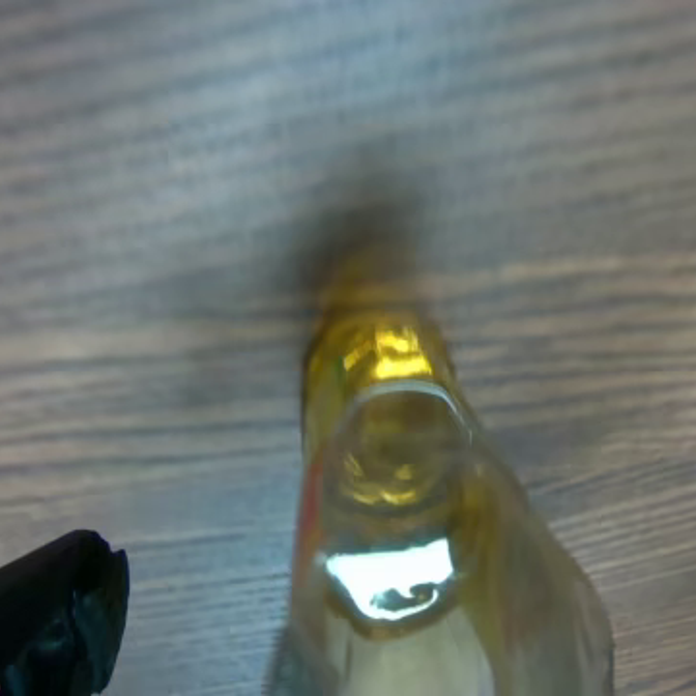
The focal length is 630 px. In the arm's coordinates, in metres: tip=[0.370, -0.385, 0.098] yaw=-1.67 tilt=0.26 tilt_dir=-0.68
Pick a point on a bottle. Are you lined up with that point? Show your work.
Bottle: pixel (426, 522)
Where the gripper would land: (367, 389)
Gap right in the picture ≈ 0.019 m
Gap up in the picture ≈ -0.046 m
Picture right, in the arm's axes = (cos(yaw), sin(yaw)) = (cos(-1.67), sin(-1.67)) = (-0.099, -0.995)
Picture up, in the arm's axes = (-sin(yaw), cos(yaw)) = (0.995, -0.099)
Move = gap right × picture right + gap up × picture up = 0.019 × (-0.099, -0.995) + (-0.046) × (0.995, -0.099) = (-0.048, -0.014) m
Target = tip + move = (0.370, -0.385) + (-0.048, -0.014) = (0.322, -0.399) m
Distance to move = √((-0.048)² + (-0.014)²) = 0.050 m
Lined up (within 0.02 m)? 0.050 ≥ 0.02, so no
